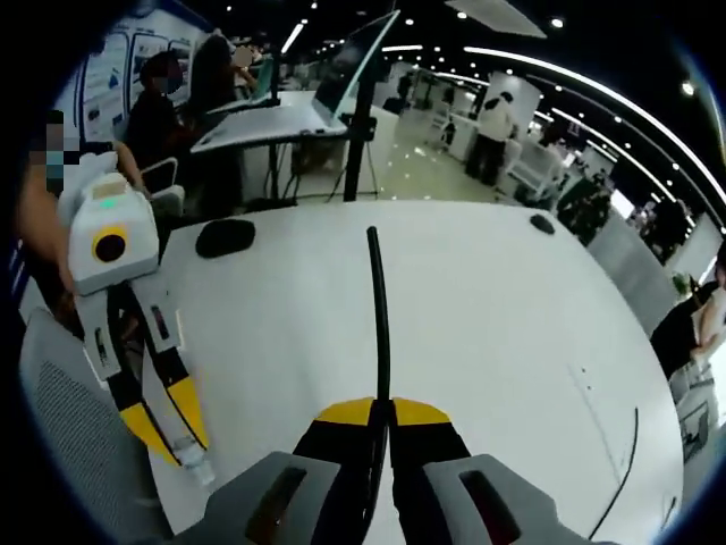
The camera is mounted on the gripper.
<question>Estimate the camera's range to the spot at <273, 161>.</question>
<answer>46.7 in.</answer>
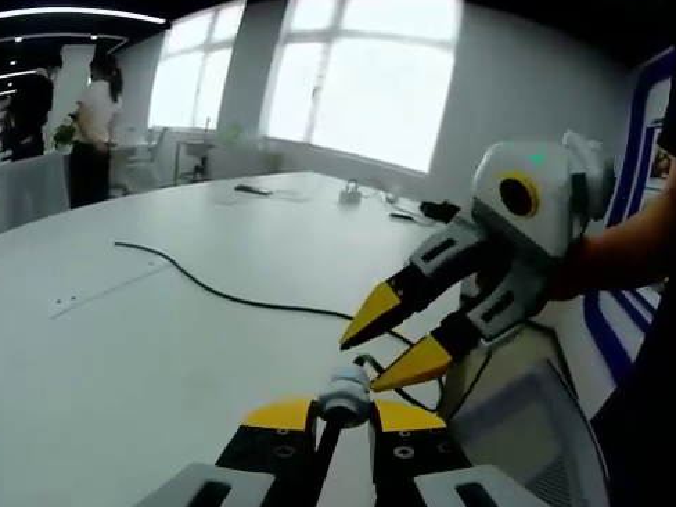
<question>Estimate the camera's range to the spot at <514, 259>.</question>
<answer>6.7 in.</answer>
